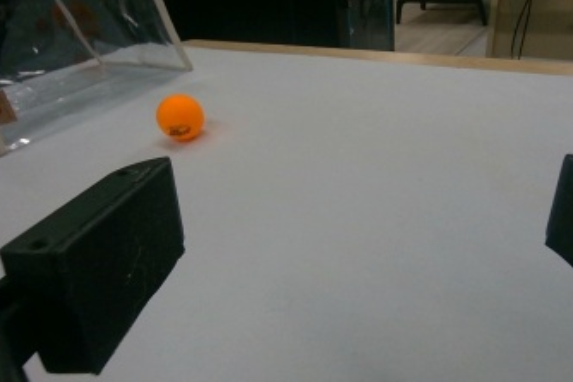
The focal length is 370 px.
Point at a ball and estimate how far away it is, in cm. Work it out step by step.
Location: (180, 119)
Endpoints: (180, 95), (180, 141)
Size in pixels = 141 - 95 = 46 px
Physical size ~ 4.1 cm
Depth = focal length * physical size / size in pixels = 370 * 4.1 / 46 = 33.0 cm
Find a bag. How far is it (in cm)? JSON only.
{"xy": [69, 48], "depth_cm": 51.9}
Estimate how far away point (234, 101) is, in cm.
40.8
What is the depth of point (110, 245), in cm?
6.4
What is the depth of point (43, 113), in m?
0.444
